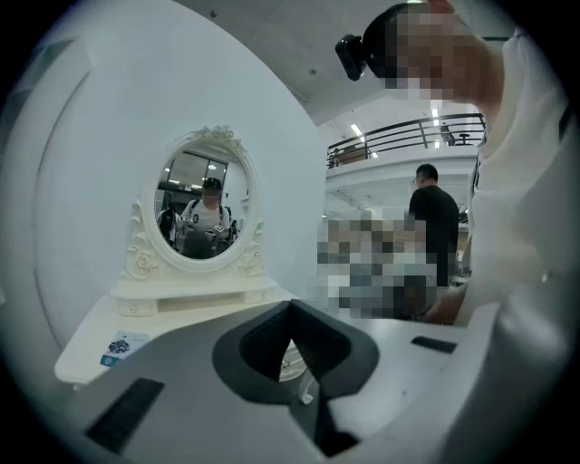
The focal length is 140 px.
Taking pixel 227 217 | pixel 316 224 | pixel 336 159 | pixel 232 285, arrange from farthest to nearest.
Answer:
pixel 336 159 > pixel 316 224 > pixel 227 217 > pixel 232 285

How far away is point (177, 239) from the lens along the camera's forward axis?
0.522m

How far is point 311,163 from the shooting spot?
978 millimetres

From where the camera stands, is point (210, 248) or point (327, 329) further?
point (210, 248)

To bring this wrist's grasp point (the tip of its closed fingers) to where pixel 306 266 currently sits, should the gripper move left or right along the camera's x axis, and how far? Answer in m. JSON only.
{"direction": "right", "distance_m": 0.125}

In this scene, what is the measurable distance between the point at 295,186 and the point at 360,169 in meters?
2.100

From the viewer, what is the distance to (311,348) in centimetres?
8.1

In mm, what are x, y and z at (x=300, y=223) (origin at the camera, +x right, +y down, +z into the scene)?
(79, -61, 936)

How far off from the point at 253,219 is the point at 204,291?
412mm

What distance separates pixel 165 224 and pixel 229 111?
0.647 metres

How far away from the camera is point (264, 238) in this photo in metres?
0.759

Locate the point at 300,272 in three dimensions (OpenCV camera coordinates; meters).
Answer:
(0.082, 0.289, 0.962)

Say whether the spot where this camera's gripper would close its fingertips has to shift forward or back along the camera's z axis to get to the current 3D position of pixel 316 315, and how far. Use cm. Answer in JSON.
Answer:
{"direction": "back", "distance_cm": 3.0}

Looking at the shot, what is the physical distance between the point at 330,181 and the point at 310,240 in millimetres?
2438

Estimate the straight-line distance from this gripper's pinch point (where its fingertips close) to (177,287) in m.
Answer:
0.590

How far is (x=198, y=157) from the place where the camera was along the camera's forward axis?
0.541 metres

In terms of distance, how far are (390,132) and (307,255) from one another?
136.37 inches

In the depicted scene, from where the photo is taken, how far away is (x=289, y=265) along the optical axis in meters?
0.889

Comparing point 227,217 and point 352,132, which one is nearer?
point 227,217

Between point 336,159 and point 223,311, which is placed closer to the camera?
point 223,311

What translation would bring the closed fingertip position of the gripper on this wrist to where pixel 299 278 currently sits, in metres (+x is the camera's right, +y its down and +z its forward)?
(0.068, 0.282, 0.848)

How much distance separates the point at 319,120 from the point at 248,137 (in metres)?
3.805

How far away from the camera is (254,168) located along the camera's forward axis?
67.7 cm

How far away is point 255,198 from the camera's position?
0.706m

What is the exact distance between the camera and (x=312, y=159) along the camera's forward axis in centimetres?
98.6

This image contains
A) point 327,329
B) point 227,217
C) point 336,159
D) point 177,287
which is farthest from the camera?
point 336,159

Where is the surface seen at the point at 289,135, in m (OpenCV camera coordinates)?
(0.004, -0.661, 0.821)
